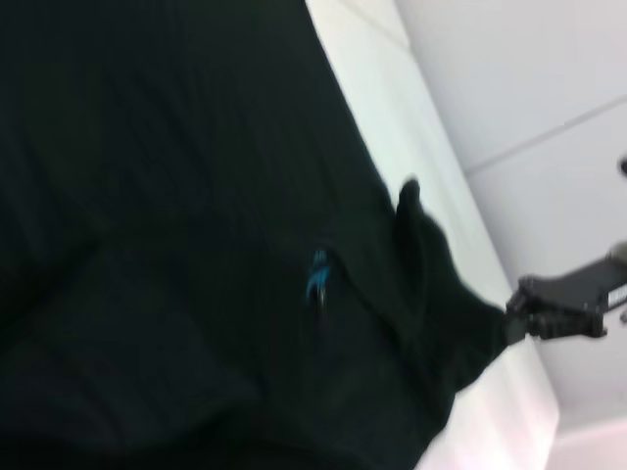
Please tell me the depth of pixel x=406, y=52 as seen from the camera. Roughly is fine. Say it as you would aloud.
ninety-six centimetres
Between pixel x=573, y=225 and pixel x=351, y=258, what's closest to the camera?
pixel x=351, y=258
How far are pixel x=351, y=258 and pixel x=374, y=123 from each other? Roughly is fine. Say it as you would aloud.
twenty-seven centimetres
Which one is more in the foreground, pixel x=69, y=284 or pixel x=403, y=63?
pixel x=69, y=284
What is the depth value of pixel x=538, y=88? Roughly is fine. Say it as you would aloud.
ninety-three centimetres
